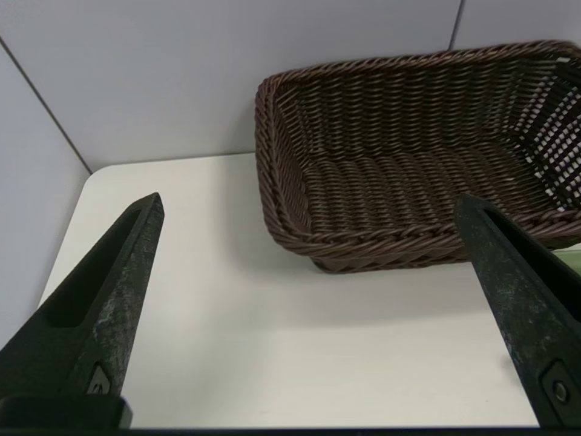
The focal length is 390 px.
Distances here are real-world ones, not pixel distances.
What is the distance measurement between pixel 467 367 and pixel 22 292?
0.376m

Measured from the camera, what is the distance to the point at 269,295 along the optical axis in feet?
1.122

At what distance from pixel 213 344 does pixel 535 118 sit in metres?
0.368

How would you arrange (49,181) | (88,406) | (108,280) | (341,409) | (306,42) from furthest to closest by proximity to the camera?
(49,181) > (306,42) > (341,409) > (108,280) > (88,406)

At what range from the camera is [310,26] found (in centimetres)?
34.2

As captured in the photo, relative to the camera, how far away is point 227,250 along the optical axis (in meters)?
0.374

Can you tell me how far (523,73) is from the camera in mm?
371

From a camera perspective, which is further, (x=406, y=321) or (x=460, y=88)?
(x=460, y=88)

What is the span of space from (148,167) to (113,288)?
399 mm

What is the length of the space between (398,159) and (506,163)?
10.6 cm

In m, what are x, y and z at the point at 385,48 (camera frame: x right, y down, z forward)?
(0.087, -0.156, 0.361)

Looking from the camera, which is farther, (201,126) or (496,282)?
(201,126)

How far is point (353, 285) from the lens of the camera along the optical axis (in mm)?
342

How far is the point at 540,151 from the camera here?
38.7cm

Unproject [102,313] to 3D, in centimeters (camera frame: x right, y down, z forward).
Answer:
(-3.7, 1.9, 7.5)

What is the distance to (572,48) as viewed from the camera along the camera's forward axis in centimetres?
35.3

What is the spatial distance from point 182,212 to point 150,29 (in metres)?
0.175

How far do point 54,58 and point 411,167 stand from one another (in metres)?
0.361

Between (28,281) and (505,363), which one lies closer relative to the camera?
(505,363)

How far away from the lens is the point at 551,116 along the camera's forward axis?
0.374 m

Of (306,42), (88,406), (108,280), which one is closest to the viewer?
(88,406)

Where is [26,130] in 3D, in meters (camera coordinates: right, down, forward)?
(-0.251, -0.083, 0.357)

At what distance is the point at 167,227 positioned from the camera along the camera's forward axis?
0.395 metres
